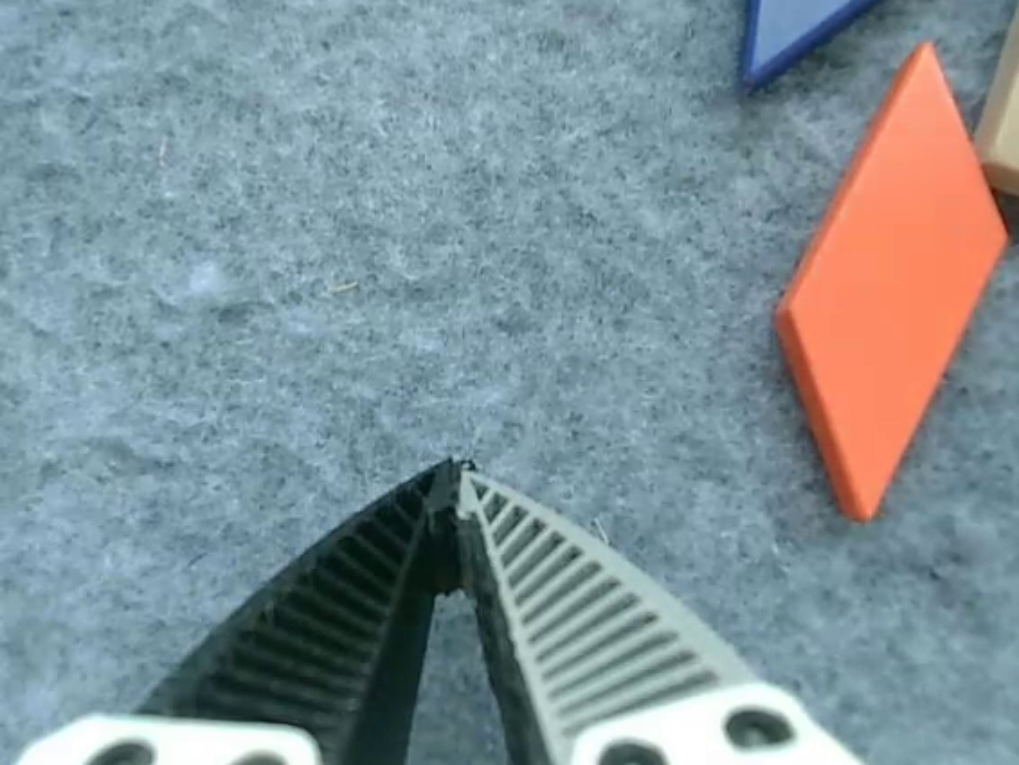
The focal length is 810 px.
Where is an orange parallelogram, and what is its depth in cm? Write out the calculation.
Location: (886, 287)
Edge pixels: (813, 243), (967, 317)
Size in pixels = sqrt((967 - 813)^2 + (317 - 243)^2) = 171 px
True size ≈ 2.5 cm
Distance = focal length * true size / size in pixels = 810 * 2.5 / 171 = 11.8 cm
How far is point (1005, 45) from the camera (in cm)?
13.4
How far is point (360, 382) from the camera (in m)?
0.136
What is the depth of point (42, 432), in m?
0.139
